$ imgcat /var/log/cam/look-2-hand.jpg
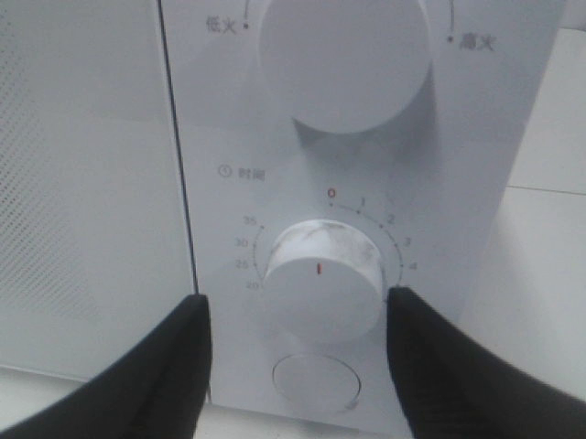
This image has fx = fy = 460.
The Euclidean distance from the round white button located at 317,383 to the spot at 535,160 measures three hundred seventy-nine millimetres.
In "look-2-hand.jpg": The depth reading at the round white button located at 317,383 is one hundred eighty-two millimetres.
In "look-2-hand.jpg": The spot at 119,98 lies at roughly one hundred twenty-seven millimetres from the camera.
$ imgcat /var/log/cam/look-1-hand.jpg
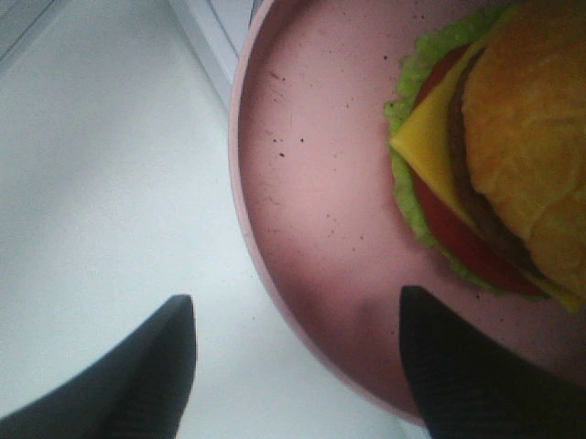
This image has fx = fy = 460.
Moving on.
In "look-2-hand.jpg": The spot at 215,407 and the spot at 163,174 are one hundred thirty-six millimetres apart.
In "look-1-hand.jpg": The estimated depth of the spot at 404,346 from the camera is one hundred eighteen millimetres.
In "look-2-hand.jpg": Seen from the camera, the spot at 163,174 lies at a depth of one hundred thirty-nine millimetres.
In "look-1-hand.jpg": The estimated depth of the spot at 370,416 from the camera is two hundred thirty-two millimetres.
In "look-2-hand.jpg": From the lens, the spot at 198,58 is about one hundred sixteen millimetres away.
